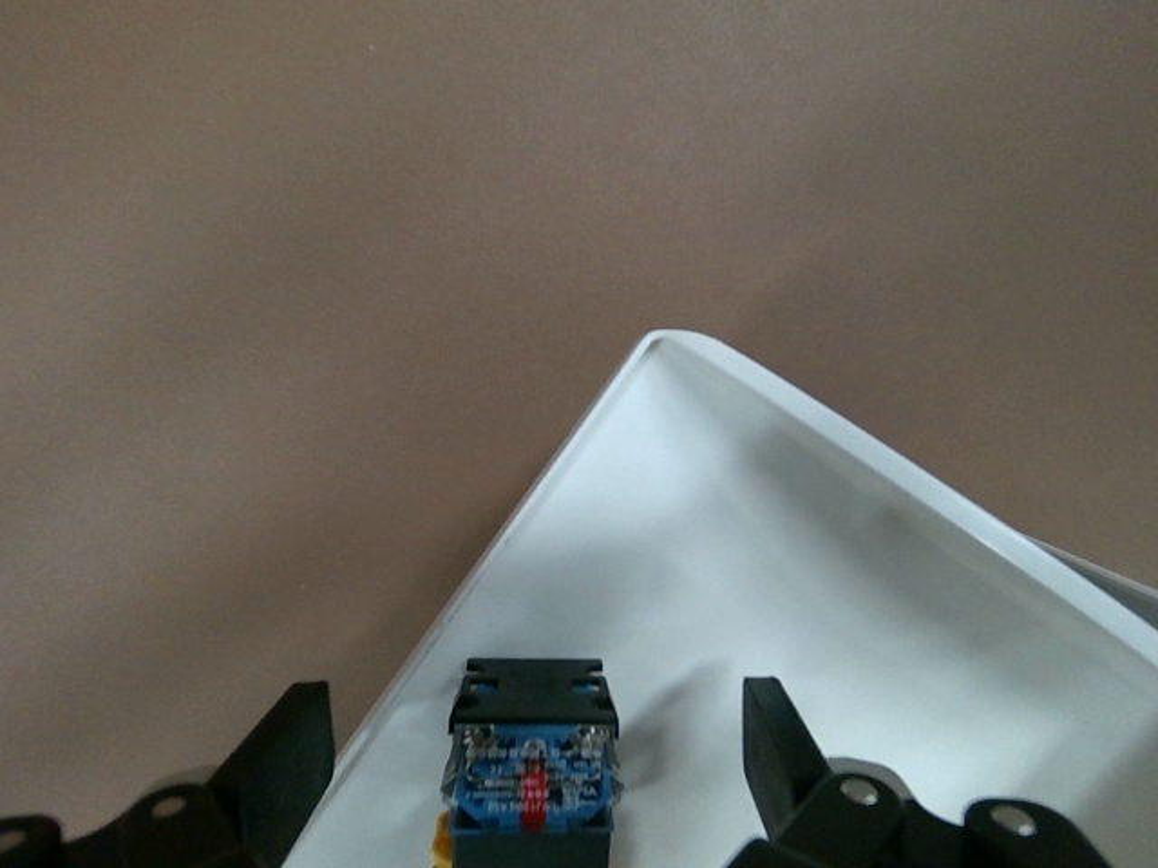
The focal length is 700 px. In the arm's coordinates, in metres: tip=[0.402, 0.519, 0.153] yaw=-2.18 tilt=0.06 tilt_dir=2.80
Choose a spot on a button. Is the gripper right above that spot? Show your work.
Button: at (534, 769)
Spot straight below the gripper: (537, 691)
Offset right in the image ≈ 0.000 m
Offset up in the image ≈ -0.004 m
Image right, in the arm's axes = (cos(yaw), sin(yaw)) = (cos(-2.18), sin(-2.18)) = (-0.572, -0.820)
Image up, in the arm's axes = (-sin(yaw), cos(yaw)) = (0.820, -0.572)
Move = offset right × image right + offset up × image up = 0.000 × (-0.572, -0.820) + (-0.004) × (0.820, -0.572) = (-0.003, 0.002) m
Goal = tip + move = (0.402, 0.519) + (-0.003, 0.002) = (0.399, 0.521) m
Length of the move = √((-0.003)² + 0.002²) = 0.004 m
Lined up (within 0.02 m)? 0.004 < 0.02, so yes
